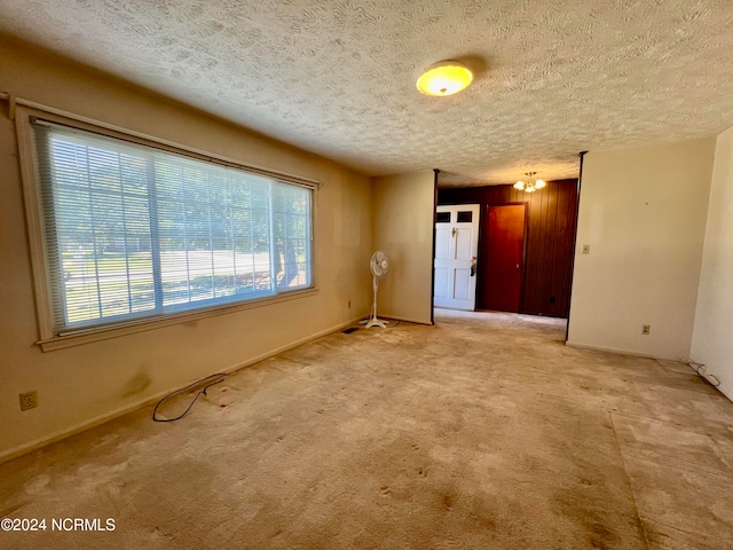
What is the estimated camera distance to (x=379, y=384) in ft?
8.91

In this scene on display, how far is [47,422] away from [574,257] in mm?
5043

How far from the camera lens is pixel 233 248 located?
291cm

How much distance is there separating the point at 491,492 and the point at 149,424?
2225 millimetres

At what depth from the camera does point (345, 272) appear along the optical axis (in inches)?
177

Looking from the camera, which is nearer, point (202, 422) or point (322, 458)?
point (322, 458)

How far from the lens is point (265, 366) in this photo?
311cm

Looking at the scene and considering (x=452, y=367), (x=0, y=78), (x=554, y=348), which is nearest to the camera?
(x=0, y=78)

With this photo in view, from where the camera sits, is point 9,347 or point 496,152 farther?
point 496,152

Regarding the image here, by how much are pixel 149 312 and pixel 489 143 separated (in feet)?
11.7

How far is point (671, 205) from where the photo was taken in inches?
126

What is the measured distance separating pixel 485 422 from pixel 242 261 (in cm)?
256

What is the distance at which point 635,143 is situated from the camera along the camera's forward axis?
10.4ft

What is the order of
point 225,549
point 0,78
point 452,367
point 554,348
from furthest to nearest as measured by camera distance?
point 554,348 > point 452,367 > point 0,78 > point 225,549

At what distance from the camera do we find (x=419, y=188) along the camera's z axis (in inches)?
180

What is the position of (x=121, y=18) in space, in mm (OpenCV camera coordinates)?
(-1192, -1248, 1461)

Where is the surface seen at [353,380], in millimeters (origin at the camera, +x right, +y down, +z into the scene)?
(-122, 982, 2779)

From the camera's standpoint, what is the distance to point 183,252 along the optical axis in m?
2.52

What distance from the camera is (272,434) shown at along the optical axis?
6.56ft

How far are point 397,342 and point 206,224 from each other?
2569mm

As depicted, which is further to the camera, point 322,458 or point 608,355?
point 608,355

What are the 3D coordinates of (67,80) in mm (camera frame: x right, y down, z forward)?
(-1871, -1212, 1872)

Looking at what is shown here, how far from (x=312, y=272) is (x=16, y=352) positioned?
257cm
